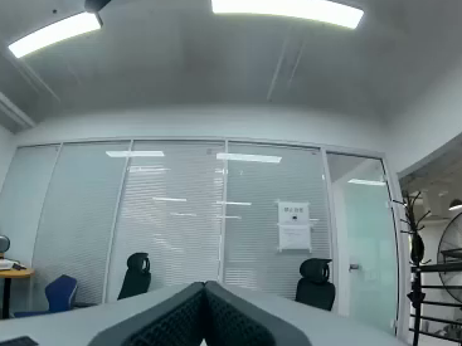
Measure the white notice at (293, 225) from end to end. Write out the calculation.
Real size ≈ 44.1 cm
Edge pixels: (293, 202), (295, 249)
Size in pixels = √((295 − 293)² + (249 − 202)²) = 47 px
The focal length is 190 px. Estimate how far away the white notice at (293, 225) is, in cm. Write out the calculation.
Distance from the camera = focal length × real size / size in pixels = 190 × 44.1 / 47 = 178.3 cm
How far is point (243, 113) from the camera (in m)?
2.09
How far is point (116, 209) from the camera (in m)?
1.83
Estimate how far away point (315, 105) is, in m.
2.07
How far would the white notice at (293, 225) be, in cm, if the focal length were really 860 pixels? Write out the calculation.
Distance from the camera = focal length × real size / size in pixels = 860 × 44.1 / 47 = 806.9 cm
